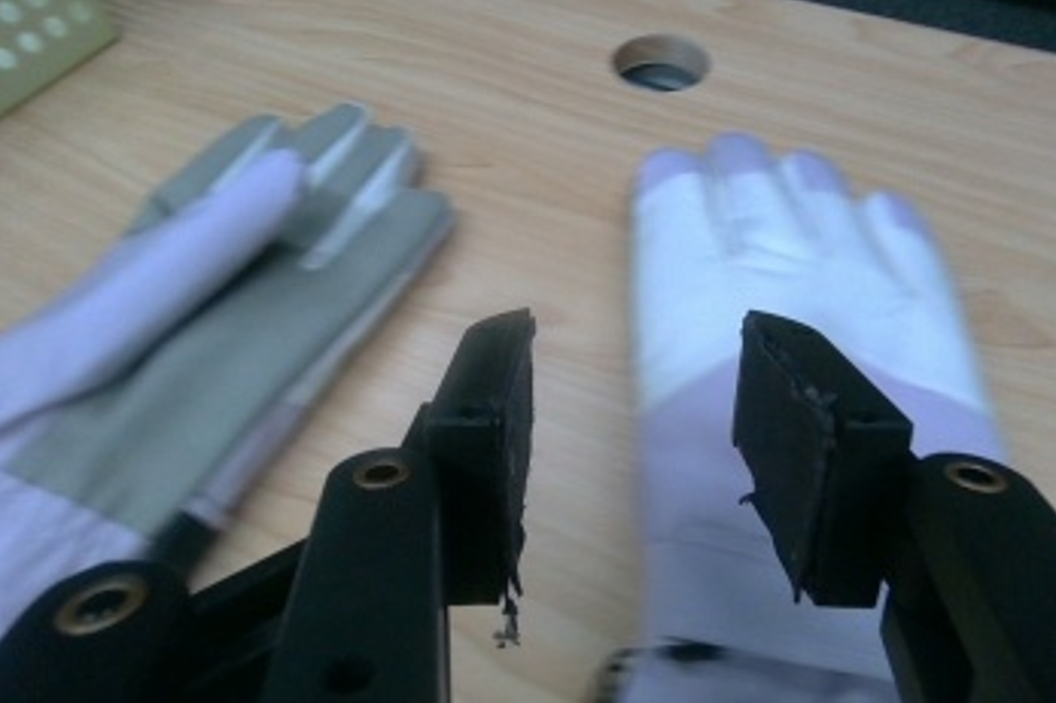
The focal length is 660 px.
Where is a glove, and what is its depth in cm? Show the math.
Position in the image: (114, 421)
Opposite edges: (64, 294), (242, 494)
Size in the image = sqrt((242 - 64)^2 + (494 - 294)^2) = 268 px
Physical size: about 8.4 cm
Distance = focal length * physical size / size in the image = 660 * 8.4 / 268 = 20.7 cm
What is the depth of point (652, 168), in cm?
25.2
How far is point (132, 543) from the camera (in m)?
0.18
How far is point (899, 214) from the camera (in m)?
0.23
